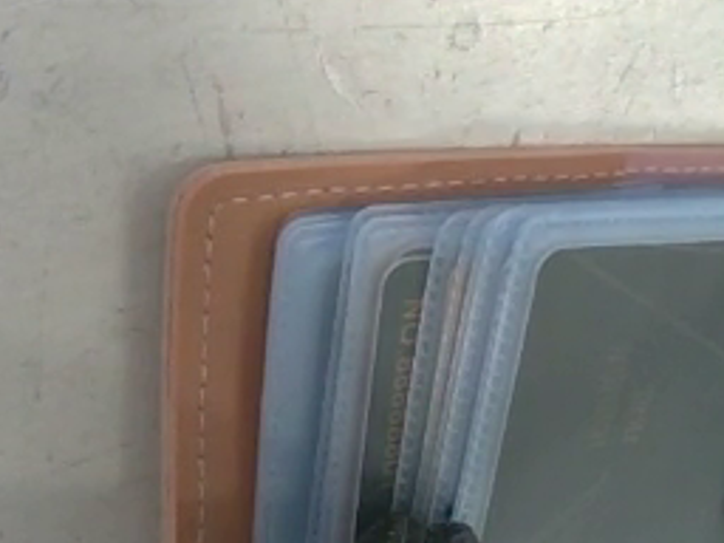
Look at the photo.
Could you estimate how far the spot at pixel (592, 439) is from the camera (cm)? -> 15.7 cm
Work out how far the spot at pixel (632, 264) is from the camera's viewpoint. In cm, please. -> 14.9 cm
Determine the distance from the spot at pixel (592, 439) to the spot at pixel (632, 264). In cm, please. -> 2.4 cm
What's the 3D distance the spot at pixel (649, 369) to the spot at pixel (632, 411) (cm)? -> 0.6 cm
